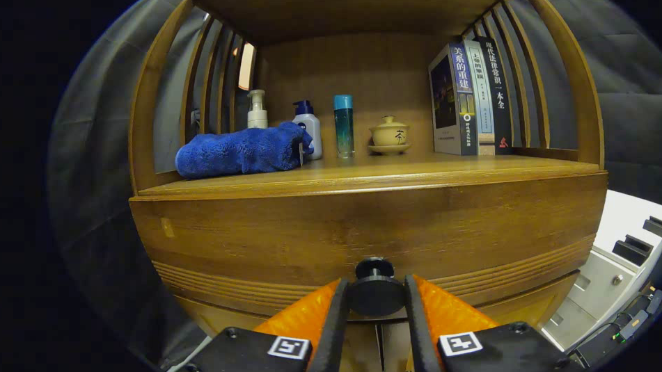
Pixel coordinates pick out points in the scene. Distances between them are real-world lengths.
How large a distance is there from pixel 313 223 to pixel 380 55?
465 millimetres

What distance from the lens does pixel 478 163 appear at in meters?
0.193

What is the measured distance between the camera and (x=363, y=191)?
14.5 cm

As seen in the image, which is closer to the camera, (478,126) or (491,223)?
(491,223)

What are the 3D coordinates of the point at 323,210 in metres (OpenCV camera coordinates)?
(-0.005, 0.018, 0.151)

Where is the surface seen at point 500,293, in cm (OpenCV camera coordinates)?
(14.9, 11.6, 14.3)

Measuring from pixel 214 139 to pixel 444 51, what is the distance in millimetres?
393

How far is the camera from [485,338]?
4.8 centimetres

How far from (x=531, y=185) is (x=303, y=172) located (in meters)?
0.203

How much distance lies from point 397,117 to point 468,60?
20.9cm

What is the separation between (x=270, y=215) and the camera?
15.7cm

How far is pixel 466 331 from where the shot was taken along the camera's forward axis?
0.061 m

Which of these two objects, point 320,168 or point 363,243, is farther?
point 320,168

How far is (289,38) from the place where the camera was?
42.6 cm

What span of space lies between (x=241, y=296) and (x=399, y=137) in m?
0.363

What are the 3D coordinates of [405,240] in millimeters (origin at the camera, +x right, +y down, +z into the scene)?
(50, 44, 147)

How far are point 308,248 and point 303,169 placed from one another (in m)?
0.112

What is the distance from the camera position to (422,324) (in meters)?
0.075

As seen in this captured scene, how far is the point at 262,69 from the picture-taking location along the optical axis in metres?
0.454

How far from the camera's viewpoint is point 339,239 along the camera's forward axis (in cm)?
15.3

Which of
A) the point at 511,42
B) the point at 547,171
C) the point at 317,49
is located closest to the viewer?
the point at 547,171

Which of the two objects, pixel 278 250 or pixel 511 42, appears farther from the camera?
pixel 511 42

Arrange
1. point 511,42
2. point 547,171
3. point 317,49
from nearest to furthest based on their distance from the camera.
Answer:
point 547,171 < point 511,42 < point 317,49
